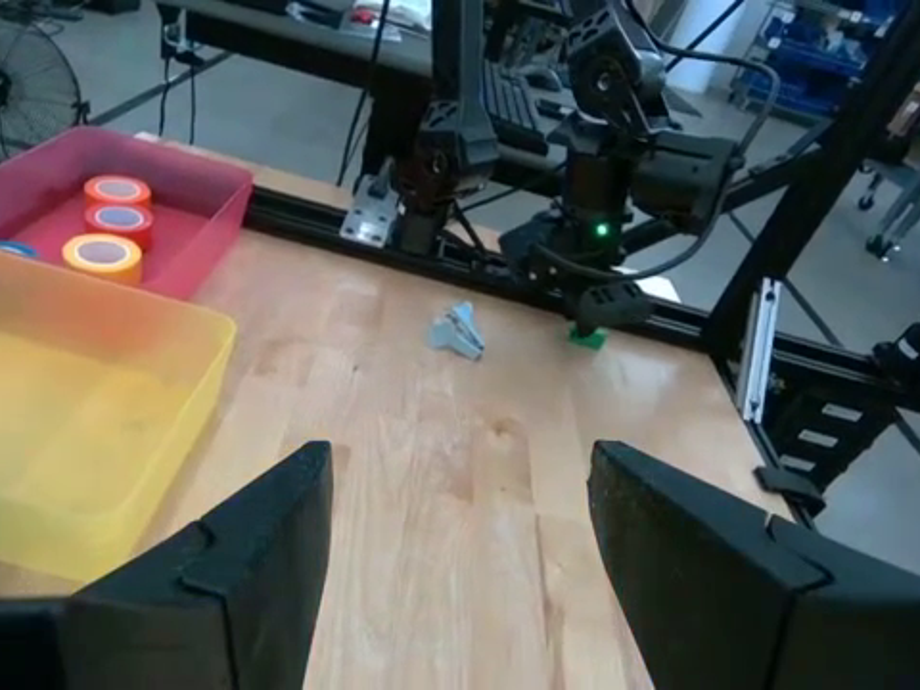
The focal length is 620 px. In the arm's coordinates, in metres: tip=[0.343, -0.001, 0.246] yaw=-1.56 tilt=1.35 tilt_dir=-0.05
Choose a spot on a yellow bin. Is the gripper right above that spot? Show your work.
Yellow bin: at (69, 411)
Spot straight below the gripper: below the image
Error right in the image ≈ -0.177 m
Error up in the image ≈ 0.248 m
Image right, in the arm's axes = (cos(yaw), sin(yaw)) = (cos(-1.56), sin(-1.56)) = (0.011, -1.000)
Image up, in the arm's axes = (-sin(yaw), cos(yaw)) = (1.000, 0.011)
Move = error right * image right + error up * image up = -0.177 * (0.011, -1.000) + 0.248 * (1.000, 0.011) = (0.246, 0.180) m
New position = tip + move = (0.343, -0.001) + (0.246, 0.180) = (0.589, 0.179) m
Length of the move = sqrt(0.246^2 + 0.180^2) = 0.305 m
Lined up (within 0.02 m)? 0.305 >= 0.02, so no
